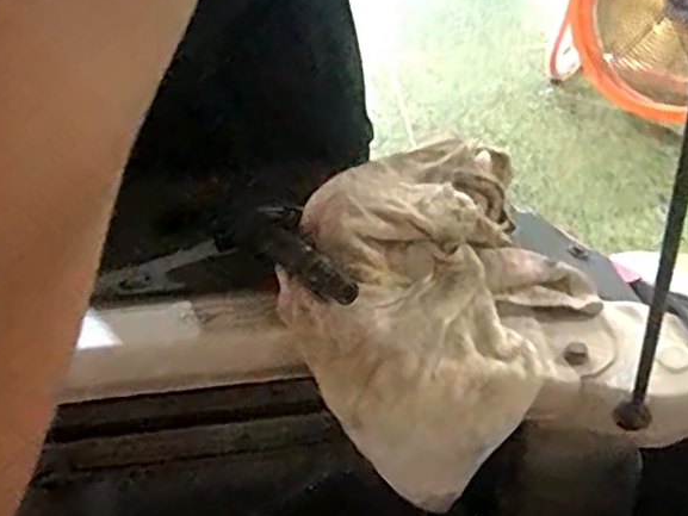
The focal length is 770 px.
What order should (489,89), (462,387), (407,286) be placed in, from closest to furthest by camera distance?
(462,387) < (407,286) < (489,89)

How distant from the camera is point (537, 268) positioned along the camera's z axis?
0.553m

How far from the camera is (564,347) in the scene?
506 mm

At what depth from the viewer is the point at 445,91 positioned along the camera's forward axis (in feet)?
6.339

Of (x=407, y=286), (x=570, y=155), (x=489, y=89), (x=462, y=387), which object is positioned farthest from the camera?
(x=489, y=89)

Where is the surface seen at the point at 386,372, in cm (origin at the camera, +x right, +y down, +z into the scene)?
(2.8, 7.2, 48.3)

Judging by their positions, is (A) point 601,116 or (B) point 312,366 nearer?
(B) point 312,366

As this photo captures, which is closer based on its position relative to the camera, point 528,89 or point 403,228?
point 403,228

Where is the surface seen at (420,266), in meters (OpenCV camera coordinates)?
(0.054, 0.006, 0.532)

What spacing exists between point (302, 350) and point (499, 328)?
131 mm

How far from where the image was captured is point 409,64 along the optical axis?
77.17 inches

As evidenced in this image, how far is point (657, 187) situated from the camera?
1.659m

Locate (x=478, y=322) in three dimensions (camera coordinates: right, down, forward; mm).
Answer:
(90, 43, 506)

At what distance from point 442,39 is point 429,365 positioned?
1.676 metres

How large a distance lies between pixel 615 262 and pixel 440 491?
250 mm

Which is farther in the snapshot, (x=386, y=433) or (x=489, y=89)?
(x=489, y=89)

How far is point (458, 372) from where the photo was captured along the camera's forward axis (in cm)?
47.5

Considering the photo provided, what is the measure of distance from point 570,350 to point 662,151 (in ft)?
4.644

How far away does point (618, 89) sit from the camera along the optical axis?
1.832 meters

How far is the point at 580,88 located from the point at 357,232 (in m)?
1.569

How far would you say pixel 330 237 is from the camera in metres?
0.531

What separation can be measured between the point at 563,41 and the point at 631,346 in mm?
1577

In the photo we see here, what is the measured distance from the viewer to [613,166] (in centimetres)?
172.4
